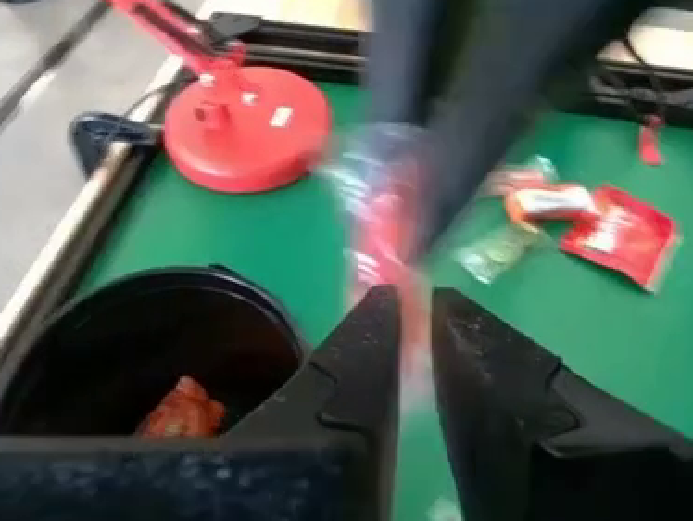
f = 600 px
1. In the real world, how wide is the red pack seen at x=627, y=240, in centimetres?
about 7.0 centimetres
